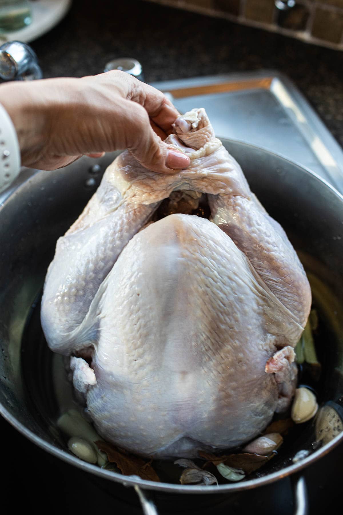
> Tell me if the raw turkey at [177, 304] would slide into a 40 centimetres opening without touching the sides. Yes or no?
yes
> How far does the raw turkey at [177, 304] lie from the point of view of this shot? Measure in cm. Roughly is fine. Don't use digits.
sixty-four centimetres
